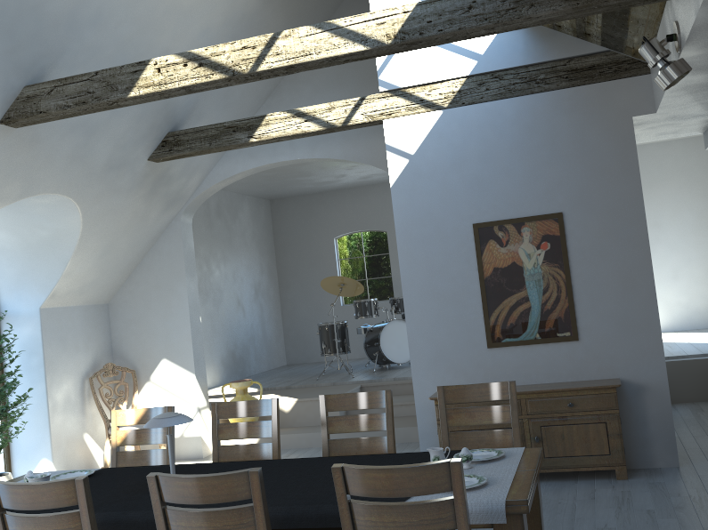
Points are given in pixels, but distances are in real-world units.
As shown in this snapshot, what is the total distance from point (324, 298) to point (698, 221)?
6171mm

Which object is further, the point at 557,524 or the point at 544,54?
the point at 544,54

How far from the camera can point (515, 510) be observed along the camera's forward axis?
122 inches

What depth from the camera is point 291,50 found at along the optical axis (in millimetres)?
4999

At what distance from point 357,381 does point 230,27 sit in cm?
488

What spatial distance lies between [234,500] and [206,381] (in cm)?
621

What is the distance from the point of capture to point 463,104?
6.67 m

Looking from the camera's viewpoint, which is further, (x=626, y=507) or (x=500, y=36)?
(x=500, y=36)

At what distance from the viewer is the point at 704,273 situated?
12.0 metres

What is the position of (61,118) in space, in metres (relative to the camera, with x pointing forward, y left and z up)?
(5.69, 2.11, 1.06)

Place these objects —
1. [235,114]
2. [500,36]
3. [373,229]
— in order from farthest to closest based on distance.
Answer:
[373,229], [235,114], [500,36]

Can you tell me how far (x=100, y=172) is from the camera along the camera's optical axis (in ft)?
23.3

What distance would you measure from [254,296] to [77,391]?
4835 mm

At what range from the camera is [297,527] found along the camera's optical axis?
3298 mm

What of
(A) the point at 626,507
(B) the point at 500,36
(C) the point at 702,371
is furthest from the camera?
(C) the point at 702,371

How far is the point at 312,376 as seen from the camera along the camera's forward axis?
1131 centimetres

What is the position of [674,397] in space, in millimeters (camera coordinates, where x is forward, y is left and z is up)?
(8868, -3589, -1479)

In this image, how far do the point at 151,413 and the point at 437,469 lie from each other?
3080 millimetres

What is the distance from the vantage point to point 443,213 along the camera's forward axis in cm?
670

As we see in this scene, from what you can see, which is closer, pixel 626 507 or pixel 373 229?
pixel 626 507

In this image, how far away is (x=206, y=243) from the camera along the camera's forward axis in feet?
38.0

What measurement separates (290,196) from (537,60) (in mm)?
7836

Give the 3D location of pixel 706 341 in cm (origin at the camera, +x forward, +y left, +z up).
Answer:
(1023, -457, -98)
